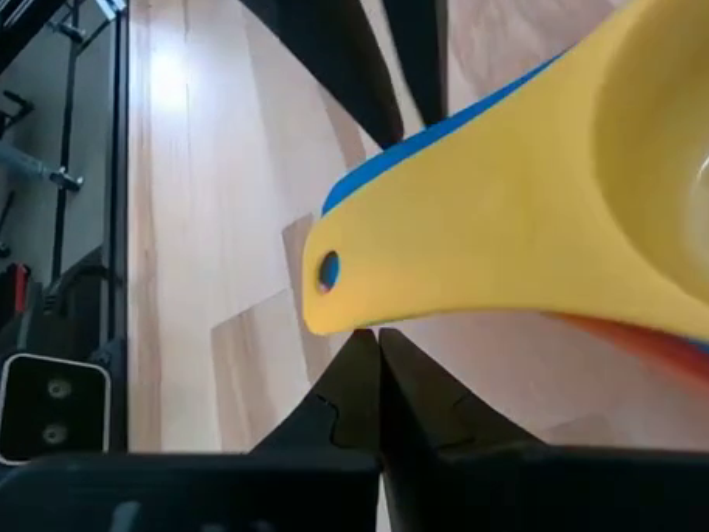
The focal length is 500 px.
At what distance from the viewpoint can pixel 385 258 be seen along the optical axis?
4.20 inches

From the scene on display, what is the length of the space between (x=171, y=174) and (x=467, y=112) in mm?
206

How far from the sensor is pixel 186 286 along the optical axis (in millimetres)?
229

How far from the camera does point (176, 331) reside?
0.22m

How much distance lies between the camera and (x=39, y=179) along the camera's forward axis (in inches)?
98.70

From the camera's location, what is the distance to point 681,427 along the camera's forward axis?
0.12m

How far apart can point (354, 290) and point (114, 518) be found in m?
0.08

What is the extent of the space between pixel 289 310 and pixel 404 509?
0.12 metres

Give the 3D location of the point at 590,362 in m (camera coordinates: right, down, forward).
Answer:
(0.062, 0.025, 0.134)

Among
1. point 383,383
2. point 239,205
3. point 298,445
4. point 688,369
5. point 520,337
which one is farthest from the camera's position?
point 239,205

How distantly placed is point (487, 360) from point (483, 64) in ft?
0.35

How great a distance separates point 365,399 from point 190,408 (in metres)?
0.15

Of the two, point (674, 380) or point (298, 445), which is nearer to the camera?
point (298, 445)

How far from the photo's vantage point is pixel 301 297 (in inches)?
7.49

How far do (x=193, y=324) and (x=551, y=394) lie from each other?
0.487ft

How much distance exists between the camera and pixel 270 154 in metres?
0.23

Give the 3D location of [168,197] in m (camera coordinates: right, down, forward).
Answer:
(-0.100, -0.037, 0.262)

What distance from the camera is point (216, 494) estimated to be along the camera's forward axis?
0.03 meters

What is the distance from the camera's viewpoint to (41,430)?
18.0 centimetres

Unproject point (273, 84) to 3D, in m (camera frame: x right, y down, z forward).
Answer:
(-0.040, -0.090, 0.246)

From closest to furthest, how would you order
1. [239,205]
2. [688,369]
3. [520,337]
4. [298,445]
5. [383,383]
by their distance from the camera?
[298,445], [383,383], [688,369], [520,337], [239,205]

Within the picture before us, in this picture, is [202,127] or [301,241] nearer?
[301,241]

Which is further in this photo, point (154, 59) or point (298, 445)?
point (154, 59)
